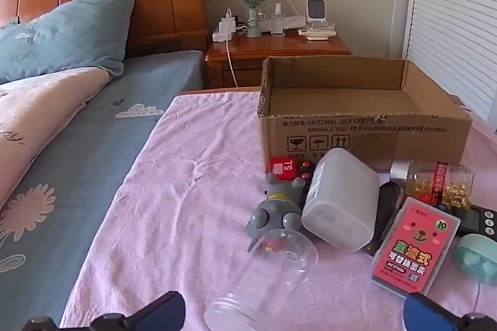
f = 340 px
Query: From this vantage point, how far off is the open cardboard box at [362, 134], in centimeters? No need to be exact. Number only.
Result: 36
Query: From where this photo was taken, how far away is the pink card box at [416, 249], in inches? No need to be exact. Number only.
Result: 11
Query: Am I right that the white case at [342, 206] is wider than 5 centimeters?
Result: Yes.
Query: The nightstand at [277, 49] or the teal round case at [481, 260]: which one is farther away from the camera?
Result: nightstand
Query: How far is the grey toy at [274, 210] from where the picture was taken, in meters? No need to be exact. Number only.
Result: 0.29
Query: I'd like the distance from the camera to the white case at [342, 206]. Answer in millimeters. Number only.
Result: 276
